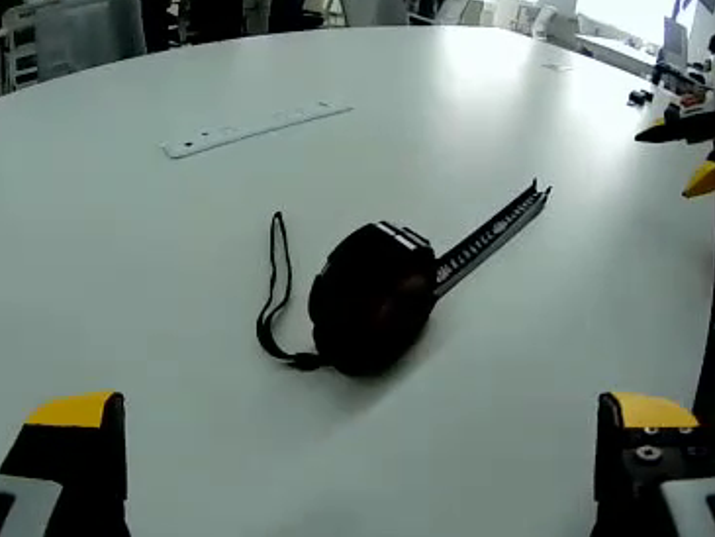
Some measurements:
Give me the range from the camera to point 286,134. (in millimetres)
514
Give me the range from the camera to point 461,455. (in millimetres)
220
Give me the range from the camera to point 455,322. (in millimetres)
299
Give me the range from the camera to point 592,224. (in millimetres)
413
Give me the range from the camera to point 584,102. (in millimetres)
818
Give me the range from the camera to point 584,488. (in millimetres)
198
